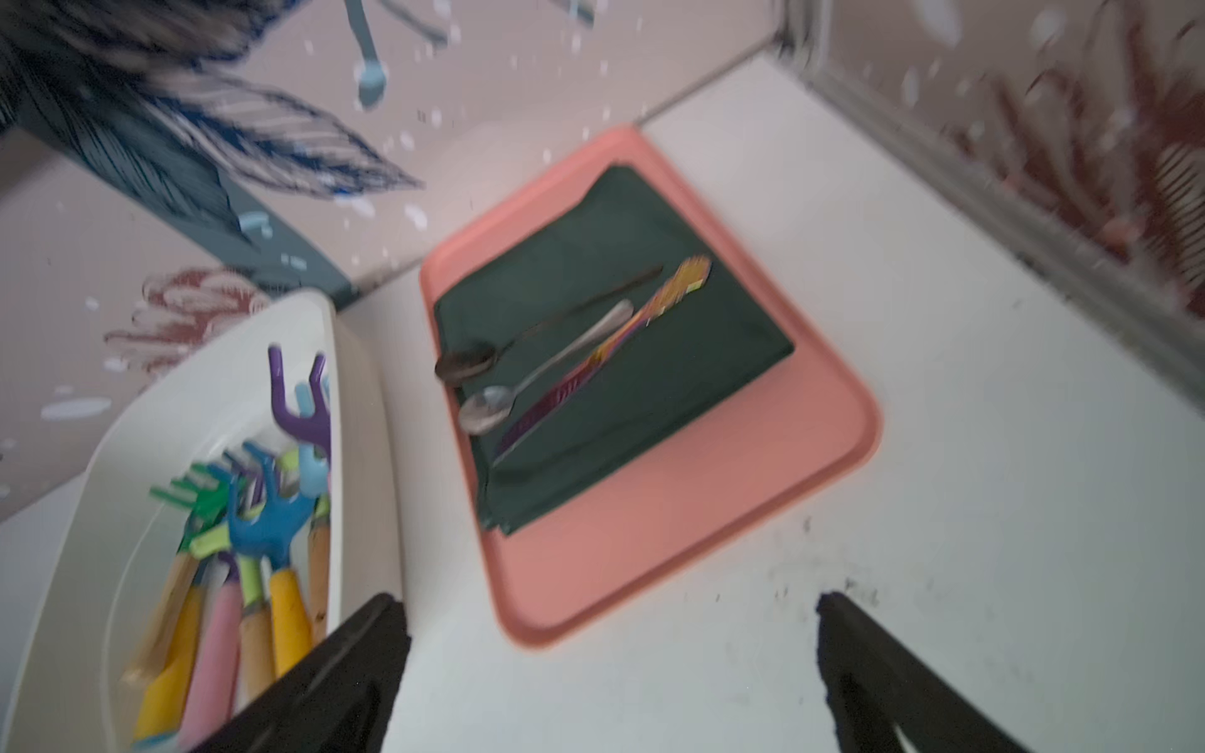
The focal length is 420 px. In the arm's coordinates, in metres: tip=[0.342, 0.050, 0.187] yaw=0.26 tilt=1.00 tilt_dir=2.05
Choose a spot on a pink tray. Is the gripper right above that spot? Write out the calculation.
Pink tray: at (788, 435)
Going straight down, the gripper lands at: (706, 618)
Offset right in the image ≈ 0.063 m
Offset up in the image ≈ 0.096 m
Image right, in the arm's axes = (cos(yaw), sin(yaw)) = (cos(0.26), sin(0.26)) = (0.966, 0.257)
Image up, in the arm's axes = (-sin(yaw), cos(yaw)) = (-0.257, 0.966)
Move = offset right × image right + offset up × image up = 0.063 × (0.966, 0.257) + 0.096 × (-0.257, 0.966) = (0.036, 0.109) m
Target = tip + move = (0.342, 0.050) + (0.036, 0.109) = (0.378, 0.159) m
Distance to move = √(0.036² + 0.109²) = 0.115 m
Lined up (within 0.02 m)? 0.115 ≥ 0.02, so no
